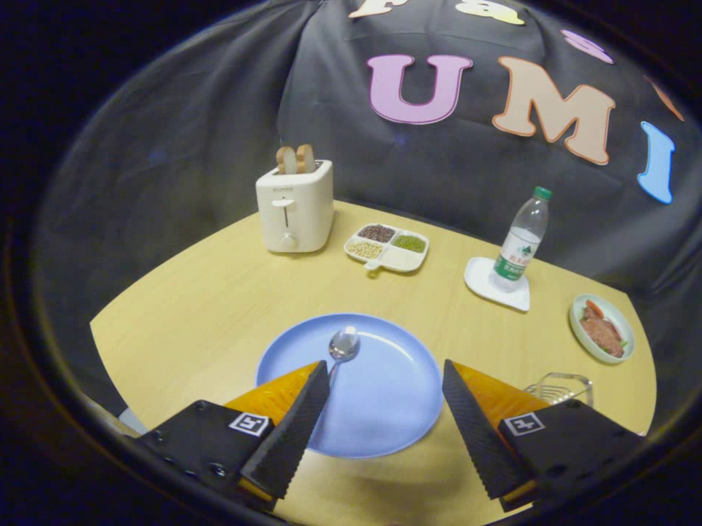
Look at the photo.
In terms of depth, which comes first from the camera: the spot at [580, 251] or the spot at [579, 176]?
The spot at [579, 176].
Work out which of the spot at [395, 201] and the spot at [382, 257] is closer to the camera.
The spot at [382, 257].
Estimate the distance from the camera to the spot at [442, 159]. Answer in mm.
553 millimeters.
